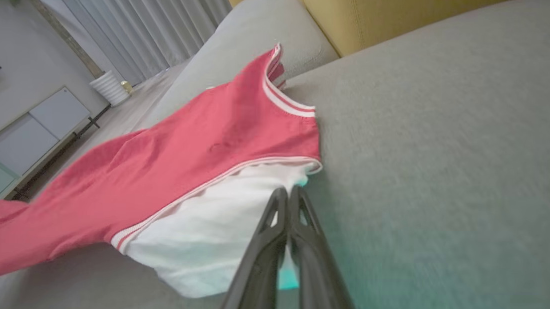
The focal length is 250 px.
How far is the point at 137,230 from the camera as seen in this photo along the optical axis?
0.166 meters

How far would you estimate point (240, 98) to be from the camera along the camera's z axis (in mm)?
273

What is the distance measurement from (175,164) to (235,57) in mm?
535

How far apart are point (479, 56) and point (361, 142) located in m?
0.158

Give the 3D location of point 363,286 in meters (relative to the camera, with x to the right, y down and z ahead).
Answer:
(0.049, 0.074, 0.128)

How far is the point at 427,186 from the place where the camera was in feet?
0.504

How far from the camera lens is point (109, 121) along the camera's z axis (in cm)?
279.2

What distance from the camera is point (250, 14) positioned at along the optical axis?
1309 millimetres

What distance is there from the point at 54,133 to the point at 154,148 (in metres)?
2.705

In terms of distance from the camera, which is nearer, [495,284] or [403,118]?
[495,284]

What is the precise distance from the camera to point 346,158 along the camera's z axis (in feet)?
0.655

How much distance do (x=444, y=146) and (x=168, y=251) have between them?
199mm

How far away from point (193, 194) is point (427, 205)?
0.514ft

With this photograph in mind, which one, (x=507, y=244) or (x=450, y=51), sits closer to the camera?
(x=507, y=244)

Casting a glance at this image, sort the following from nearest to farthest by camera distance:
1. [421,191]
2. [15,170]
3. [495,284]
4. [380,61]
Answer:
1. [495,284]
2. [421,191]
3. [380,61]
4. [15,170]

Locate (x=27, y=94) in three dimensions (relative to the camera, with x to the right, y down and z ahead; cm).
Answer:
(-251.1, -61.1, 253.9)

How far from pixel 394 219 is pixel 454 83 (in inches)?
6.03

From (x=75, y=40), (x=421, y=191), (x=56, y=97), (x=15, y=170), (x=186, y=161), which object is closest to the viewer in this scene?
(x=421, y=191)

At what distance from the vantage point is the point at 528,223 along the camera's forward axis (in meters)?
0.116

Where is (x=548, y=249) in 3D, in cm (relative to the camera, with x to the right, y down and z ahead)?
(13.4, 4.6, 10.5)

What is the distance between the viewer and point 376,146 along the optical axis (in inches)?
7.71

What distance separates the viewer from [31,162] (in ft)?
6.599

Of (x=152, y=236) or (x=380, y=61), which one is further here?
(x=380, y=61)
